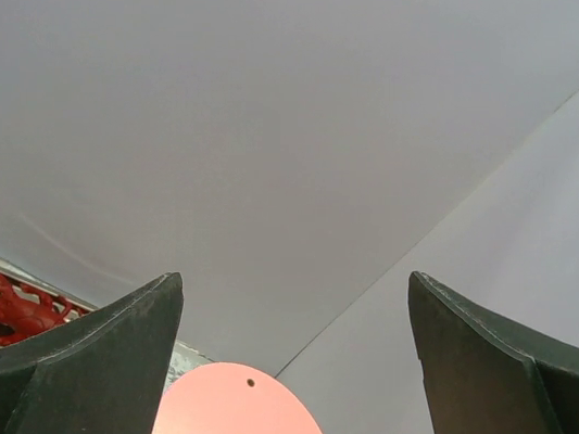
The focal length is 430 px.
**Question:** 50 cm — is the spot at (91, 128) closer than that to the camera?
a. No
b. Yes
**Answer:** a

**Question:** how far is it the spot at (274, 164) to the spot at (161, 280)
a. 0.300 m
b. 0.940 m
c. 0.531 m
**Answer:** c

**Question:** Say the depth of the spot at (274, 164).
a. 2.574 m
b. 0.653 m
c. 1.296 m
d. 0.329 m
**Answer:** b

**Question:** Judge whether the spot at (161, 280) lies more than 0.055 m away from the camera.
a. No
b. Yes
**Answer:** b

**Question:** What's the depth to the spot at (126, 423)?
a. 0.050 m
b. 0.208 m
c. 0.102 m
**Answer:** c

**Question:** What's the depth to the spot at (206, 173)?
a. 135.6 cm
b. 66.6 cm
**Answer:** b

